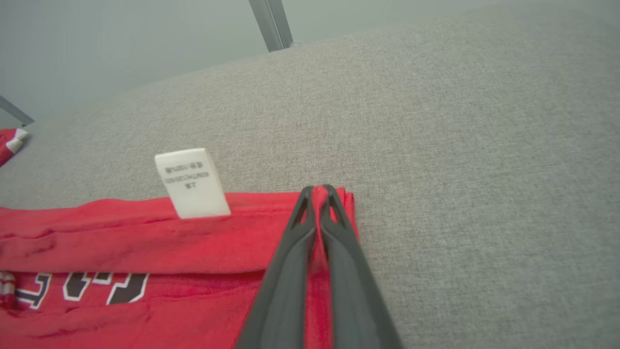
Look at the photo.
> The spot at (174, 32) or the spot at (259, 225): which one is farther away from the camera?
The spot at (174, 32) is deeper.
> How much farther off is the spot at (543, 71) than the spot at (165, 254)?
By about 42 mm.
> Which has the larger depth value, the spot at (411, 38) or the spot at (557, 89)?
the spot at (411, 38)
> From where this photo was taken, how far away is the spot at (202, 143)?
The depth is 228 mm.
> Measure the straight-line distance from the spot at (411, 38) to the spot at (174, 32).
My estimate is 502 mm.
